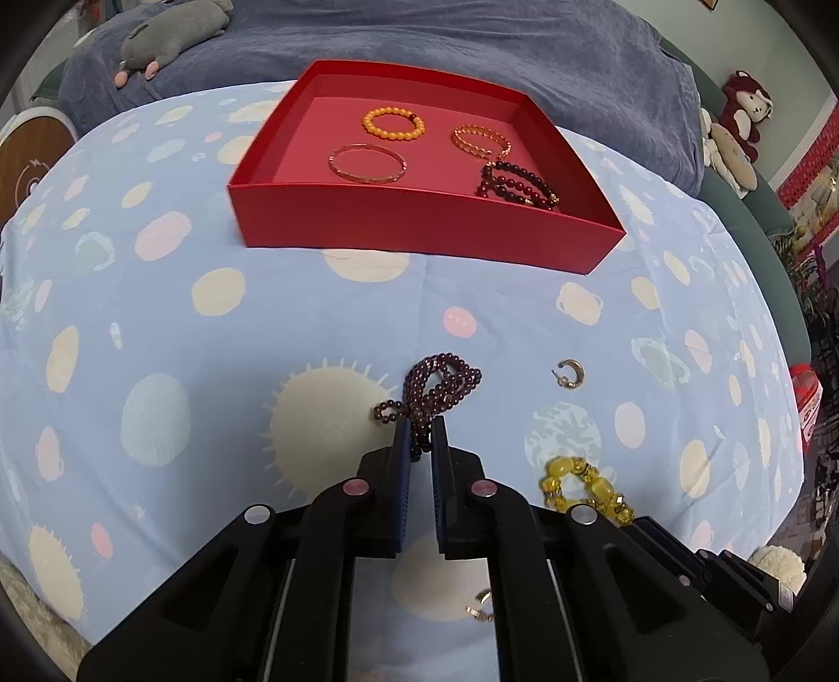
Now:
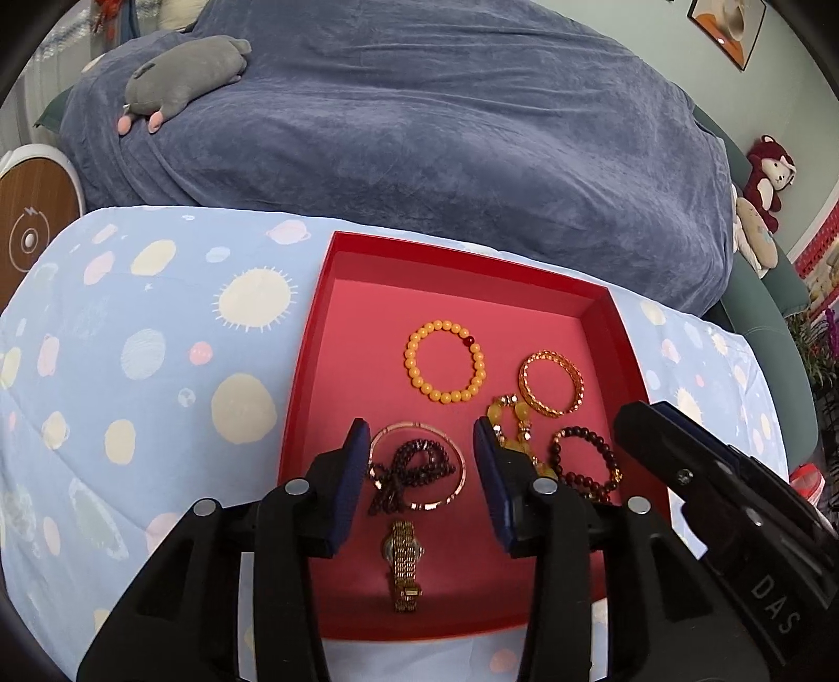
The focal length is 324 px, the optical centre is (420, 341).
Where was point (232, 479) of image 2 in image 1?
[225, 181]
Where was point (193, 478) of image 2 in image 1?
[193, 189]
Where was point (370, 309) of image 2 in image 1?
[339, 106]
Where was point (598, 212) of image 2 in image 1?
[555, 109]
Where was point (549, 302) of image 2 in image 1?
[480, 106]
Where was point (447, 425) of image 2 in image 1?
[393, 148]
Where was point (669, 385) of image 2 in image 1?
[609, 181]
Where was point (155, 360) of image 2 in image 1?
[176, 149]
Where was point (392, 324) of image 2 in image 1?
[355, 110]
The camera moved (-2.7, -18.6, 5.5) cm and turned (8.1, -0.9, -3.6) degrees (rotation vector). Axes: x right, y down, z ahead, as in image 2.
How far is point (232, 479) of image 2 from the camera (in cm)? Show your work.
In image 1: (225, 181)
Lens distortion: too large to triangulate
Depth by eye: about 15.7 cm
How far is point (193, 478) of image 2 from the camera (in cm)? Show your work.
In image 1: (193, 189)
Lens distortion: too large to triangulate
Depth by eye: about 14.9 cm
